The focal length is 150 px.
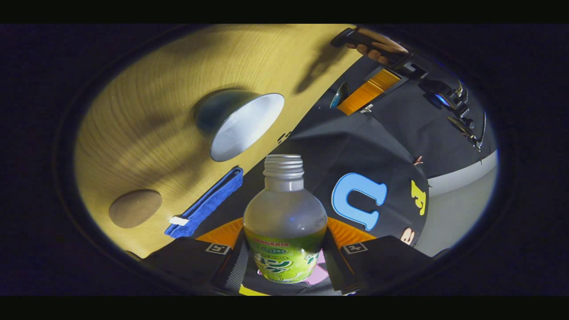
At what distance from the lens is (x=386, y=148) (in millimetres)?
558

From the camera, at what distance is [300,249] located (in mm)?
77

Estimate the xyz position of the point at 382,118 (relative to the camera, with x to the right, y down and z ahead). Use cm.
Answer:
(48.5, -26.2, 55.5)

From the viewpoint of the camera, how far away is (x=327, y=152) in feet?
1.998

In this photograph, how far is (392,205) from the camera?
1.689 ft

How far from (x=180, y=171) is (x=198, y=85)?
118mm

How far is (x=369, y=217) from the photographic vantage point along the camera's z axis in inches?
19.98

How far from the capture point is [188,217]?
26.9 cm

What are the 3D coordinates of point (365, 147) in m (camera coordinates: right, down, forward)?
(0.374, -0.085, 0.582)

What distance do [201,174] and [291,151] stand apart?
0.479 meters

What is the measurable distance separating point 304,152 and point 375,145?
1.161ft

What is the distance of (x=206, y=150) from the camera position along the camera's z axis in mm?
154

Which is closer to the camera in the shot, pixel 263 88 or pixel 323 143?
pixel 263 88

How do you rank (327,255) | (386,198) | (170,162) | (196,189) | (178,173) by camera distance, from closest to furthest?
(327,255) < (170,162) < (178,173) < (196,189) < (386,198)

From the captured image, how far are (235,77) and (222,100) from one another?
0.033 metres

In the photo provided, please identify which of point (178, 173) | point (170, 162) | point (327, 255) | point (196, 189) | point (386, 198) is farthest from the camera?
point (386, 198)

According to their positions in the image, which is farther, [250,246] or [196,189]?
[196,189]

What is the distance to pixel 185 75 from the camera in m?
0.047

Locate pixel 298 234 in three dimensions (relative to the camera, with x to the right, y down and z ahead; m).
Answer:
(0.007, 0.048, 0.075)

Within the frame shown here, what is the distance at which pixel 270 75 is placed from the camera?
0.119m

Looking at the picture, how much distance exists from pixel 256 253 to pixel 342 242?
0.063 meters

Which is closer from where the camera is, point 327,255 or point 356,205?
point 327,255

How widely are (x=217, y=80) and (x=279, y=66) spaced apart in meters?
0.076
